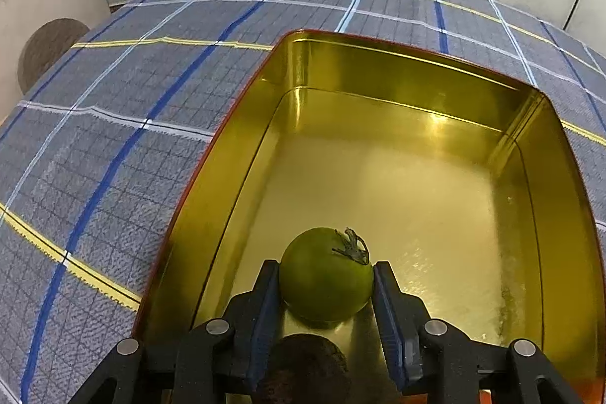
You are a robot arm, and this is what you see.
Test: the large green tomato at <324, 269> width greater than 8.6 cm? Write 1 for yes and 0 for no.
0

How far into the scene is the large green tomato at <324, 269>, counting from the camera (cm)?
Roughly 10.1 cm

